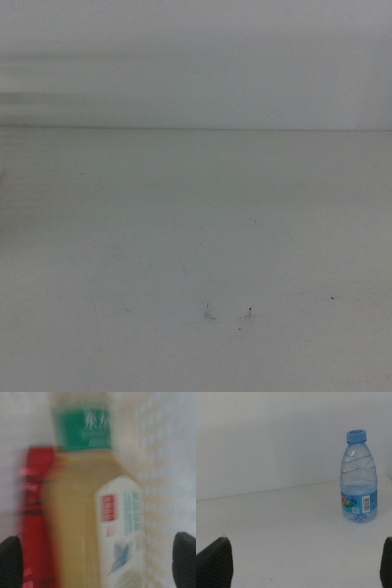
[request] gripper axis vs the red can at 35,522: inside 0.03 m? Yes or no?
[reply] No
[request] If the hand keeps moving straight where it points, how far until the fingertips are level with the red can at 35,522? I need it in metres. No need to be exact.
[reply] 0.10 m
